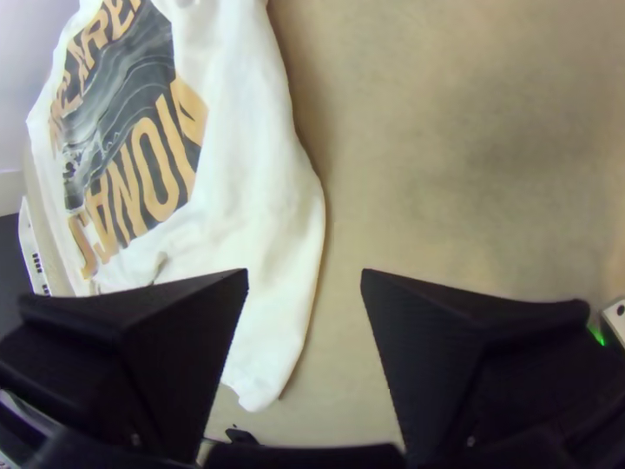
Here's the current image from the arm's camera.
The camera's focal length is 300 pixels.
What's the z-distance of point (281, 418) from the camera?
10.4 inches
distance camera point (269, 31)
6.7 inches
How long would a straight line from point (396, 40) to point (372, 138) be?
2.4 inches
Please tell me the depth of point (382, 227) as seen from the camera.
6.9 inches
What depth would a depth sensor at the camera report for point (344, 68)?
6.2 inches
